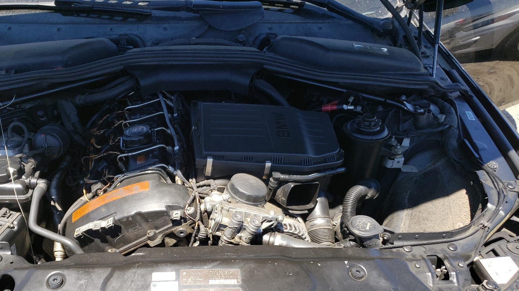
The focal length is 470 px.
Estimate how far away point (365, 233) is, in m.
0.99
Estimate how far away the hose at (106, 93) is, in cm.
130.7
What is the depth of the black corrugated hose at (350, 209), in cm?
112.0
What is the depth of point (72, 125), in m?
1.36
